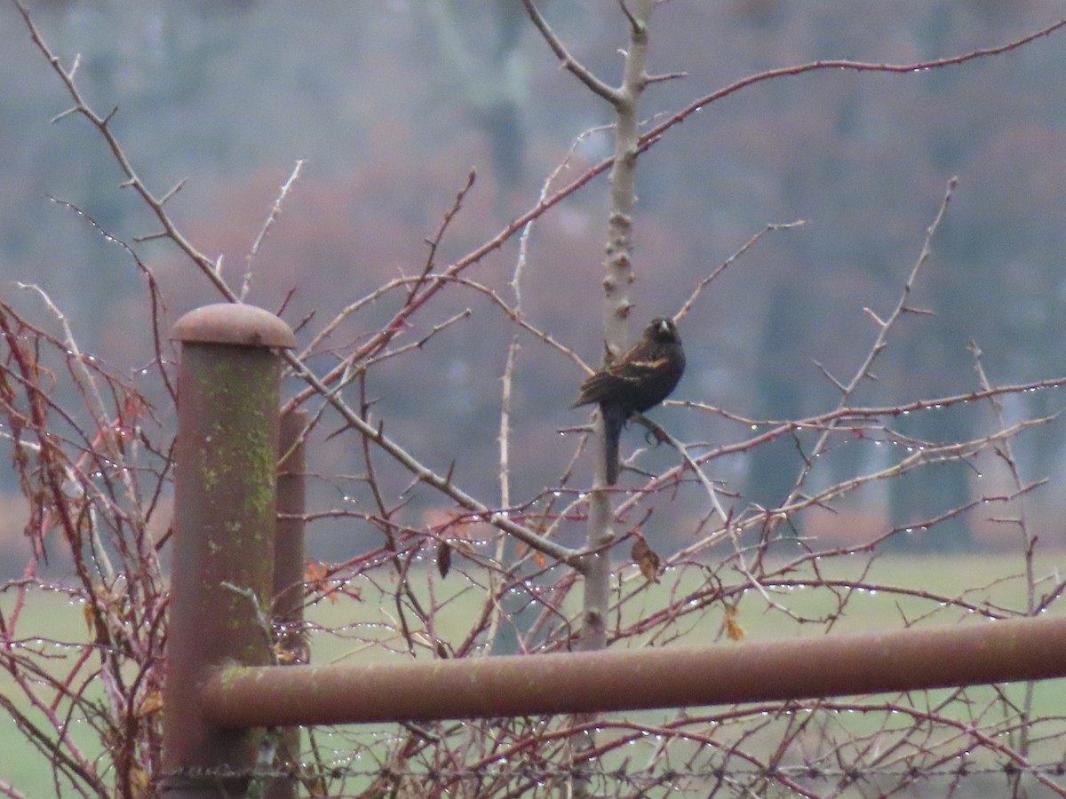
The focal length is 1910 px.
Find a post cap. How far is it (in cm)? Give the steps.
Pixel: (234, 326)
Edge pixels: (174, 323), (291, 330)
Apparent size = sqrt((291 - 174)^2 + (330 - 323)^2) = 117 px
Physical size ≈ 14.0 cm
Depth = focal length * physical size / apparent size = 1910 * 14.0 / 117 = 228.5 cm
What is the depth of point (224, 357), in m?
2.27
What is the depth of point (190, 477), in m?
2.26
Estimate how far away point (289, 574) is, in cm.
267.6
